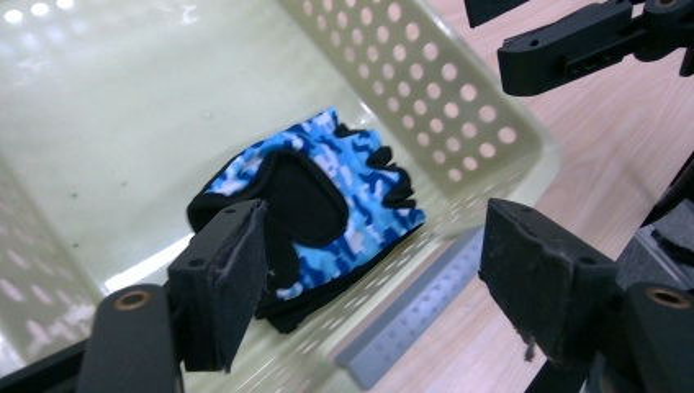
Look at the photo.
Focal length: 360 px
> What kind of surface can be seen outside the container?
It is a light surface with a wood-grain look.
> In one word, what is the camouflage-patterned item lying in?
Basket
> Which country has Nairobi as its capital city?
Nairobi is the capital of Kenya.
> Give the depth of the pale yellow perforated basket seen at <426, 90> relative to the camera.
I'd say 0.204 meters.
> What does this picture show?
A blue camouflage and black fingerless glove lies in a pale plastic basket with holes in its sides, with black gripper parts in the foreground.
